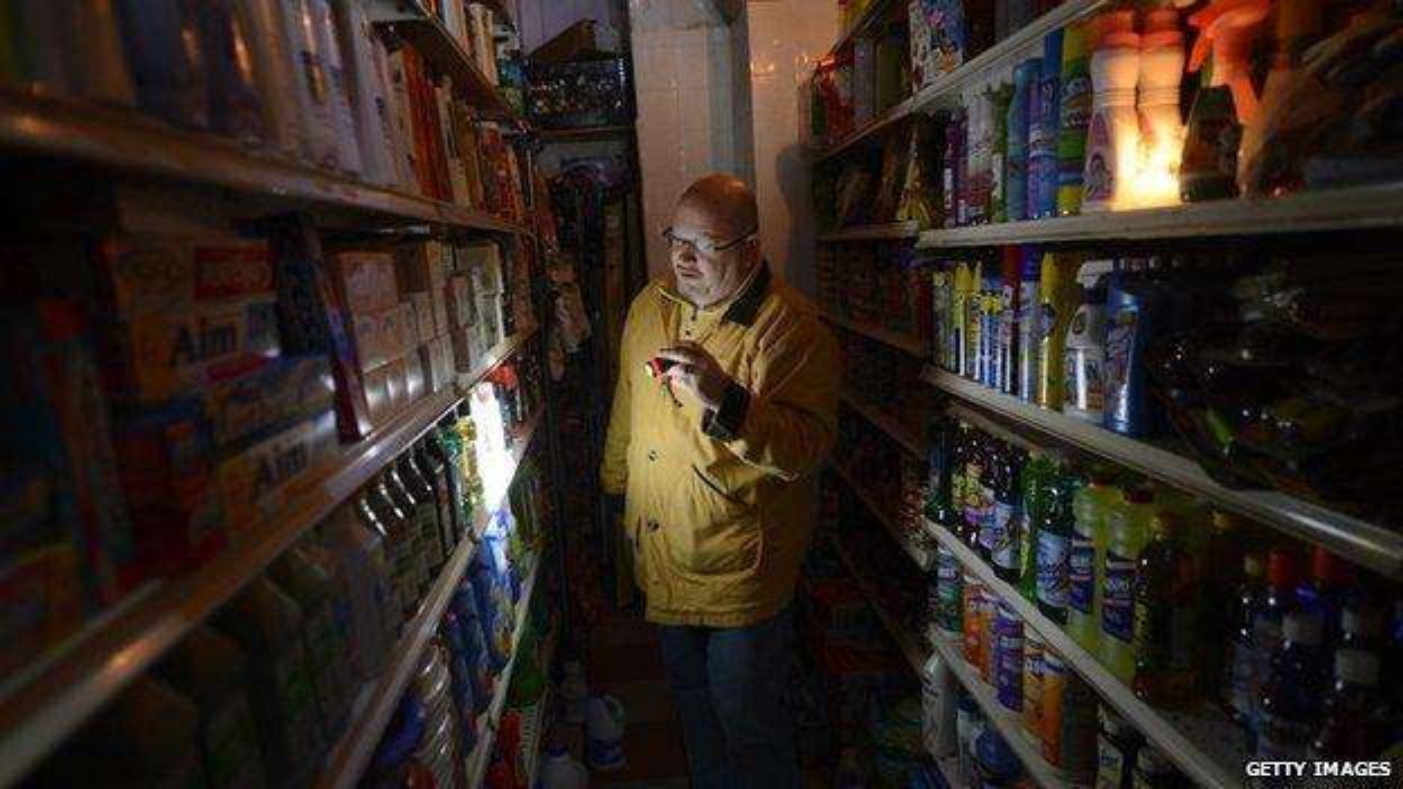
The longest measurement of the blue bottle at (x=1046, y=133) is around 1 ft.
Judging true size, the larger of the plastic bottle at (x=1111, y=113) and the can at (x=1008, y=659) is the plastic bottle.
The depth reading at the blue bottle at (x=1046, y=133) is 5 ft.
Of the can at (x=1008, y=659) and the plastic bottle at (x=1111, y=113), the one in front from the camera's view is the plastic bottle.
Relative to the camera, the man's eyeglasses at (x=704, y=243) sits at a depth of 6 ft.
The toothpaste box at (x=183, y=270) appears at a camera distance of 3 ft.
